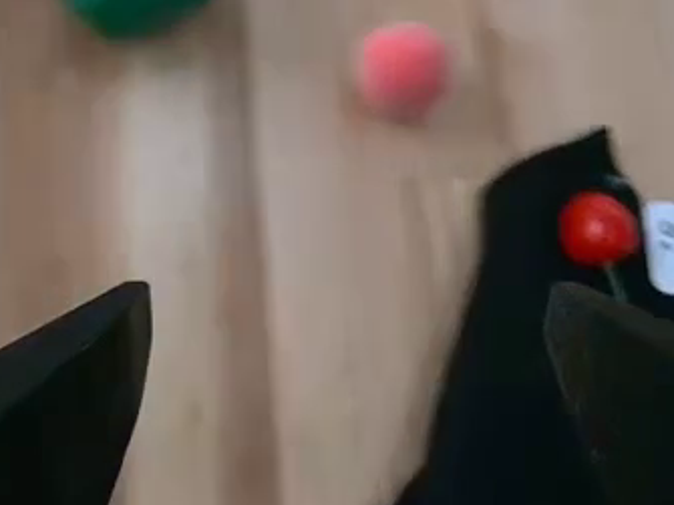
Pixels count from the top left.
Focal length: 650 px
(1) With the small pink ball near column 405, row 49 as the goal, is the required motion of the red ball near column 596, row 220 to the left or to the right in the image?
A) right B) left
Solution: B
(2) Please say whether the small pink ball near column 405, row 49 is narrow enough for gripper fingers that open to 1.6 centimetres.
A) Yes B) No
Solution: B
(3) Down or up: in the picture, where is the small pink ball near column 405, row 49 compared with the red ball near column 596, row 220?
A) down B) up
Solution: B
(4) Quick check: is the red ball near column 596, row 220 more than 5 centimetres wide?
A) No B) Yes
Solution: A
